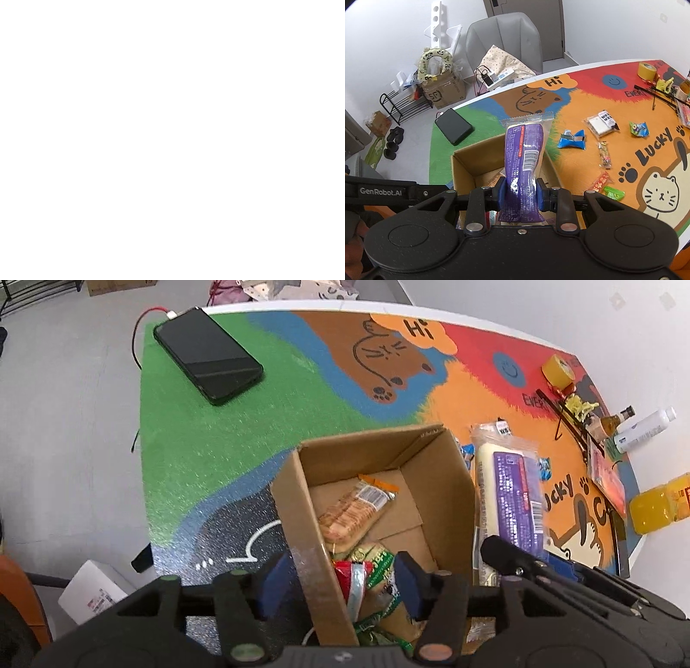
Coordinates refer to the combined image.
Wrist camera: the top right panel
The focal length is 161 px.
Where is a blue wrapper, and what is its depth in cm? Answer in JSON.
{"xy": [571, 140], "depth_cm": 33.0}
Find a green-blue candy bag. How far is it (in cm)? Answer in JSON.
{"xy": [638, 129], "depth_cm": 31.2}
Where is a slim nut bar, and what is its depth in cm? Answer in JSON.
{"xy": [604, 156], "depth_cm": 30.2}
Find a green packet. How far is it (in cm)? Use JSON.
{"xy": [613, 193], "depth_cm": 24.9}
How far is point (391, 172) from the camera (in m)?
1.310
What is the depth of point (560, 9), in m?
1.361
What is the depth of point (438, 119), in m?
0.469
